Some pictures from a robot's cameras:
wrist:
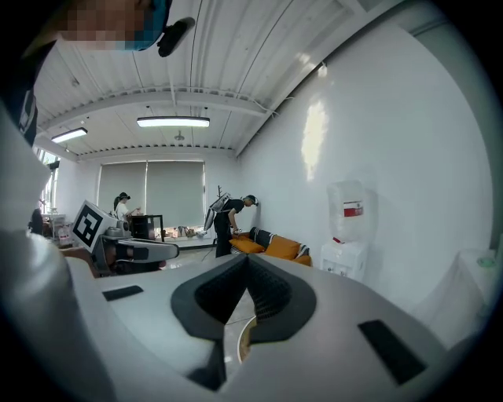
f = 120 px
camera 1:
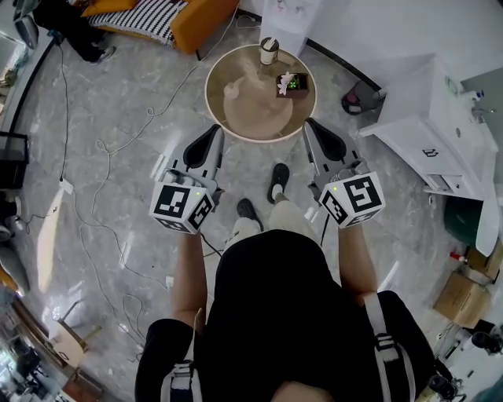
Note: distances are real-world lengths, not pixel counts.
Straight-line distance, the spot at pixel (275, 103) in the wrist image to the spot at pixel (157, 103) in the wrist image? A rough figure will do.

1.8 m

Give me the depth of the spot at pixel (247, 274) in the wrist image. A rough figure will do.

0.1 m

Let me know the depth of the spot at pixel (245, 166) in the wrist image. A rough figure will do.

3.2 m

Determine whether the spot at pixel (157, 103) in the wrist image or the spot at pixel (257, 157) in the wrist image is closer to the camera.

the spot at pixel (157, 103) in the wrist image

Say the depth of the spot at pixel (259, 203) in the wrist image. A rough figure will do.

2.5 m

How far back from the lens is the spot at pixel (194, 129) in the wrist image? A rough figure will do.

2.4 m

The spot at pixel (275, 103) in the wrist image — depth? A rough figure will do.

1.5 m

